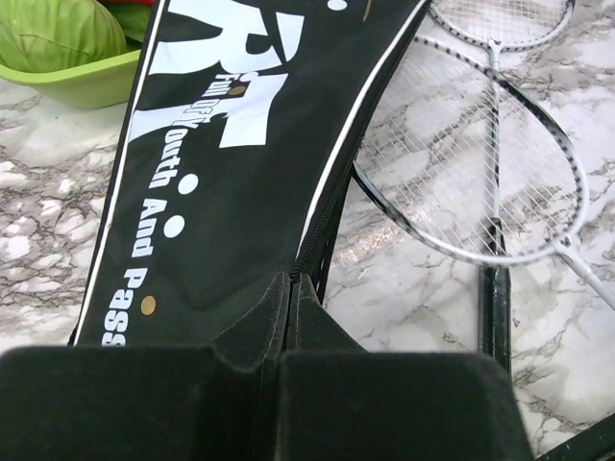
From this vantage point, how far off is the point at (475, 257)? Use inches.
14.4 inches.
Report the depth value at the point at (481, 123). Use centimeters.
40.3 centimeters.
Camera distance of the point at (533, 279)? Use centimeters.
36.7 centimeters.
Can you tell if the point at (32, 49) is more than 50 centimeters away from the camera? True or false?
False.
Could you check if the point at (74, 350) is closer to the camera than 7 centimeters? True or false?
True.
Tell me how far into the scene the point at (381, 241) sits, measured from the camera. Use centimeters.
36.4 centimeters.
